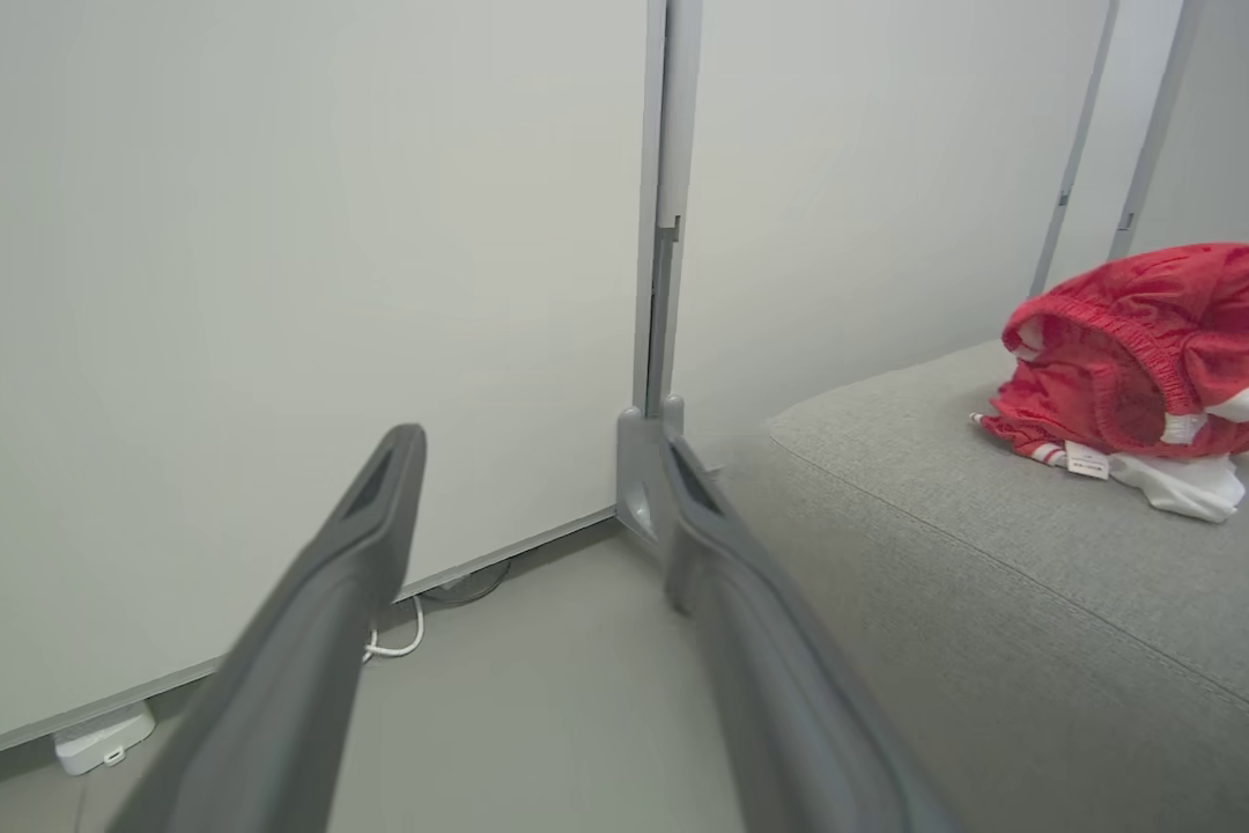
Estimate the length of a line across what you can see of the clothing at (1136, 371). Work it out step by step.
Actual span ≈ 14.2 cm
Edges: (1136, 256), (1136, 455)
Span in the image = 455 - 256 = 199 px
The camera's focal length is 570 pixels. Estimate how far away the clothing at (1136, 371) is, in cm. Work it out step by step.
Distance from the camera = focal length * actual span / span in the image = 570 * 14.2 / 199 = 40.7 cm
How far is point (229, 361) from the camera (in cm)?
54.2
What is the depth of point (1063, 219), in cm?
122.4
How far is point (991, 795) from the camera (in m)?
0.365
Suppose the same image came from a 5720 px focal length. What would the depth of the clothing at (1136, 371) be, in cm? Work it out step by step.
Distance from the camera = focal length * actual span / span in the image = 5720 * 14.2 / 199 = 408.2 cm
